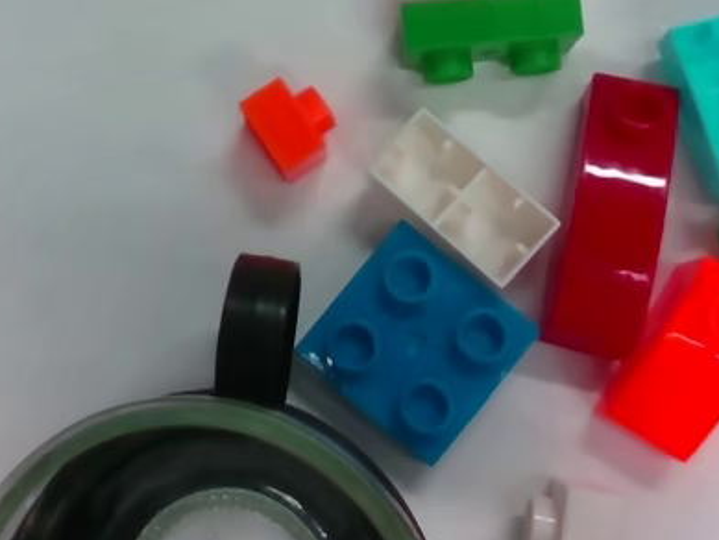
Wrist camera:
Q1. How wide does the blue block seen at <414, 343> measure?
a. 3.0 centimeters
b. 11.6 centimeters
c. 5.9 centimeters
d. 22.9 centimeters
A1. a. 3.0 centimeters

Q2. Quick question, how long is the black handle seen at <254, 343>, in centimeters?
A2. 2.1 centimeters

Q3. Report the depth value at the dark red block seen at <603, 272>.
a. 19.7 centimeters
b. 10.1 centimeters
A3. a. 19.7 centimeters

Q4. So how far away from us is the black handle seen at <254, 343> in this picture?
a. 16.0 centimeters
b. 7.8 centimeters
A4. a. 16.0 centimeters

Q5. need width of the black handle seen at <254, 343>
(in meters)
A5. 0.011 meters

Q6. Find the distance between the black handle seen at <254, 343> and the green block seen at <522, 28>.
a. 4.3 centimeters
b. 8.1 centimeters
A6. b. 8.1 centimeters

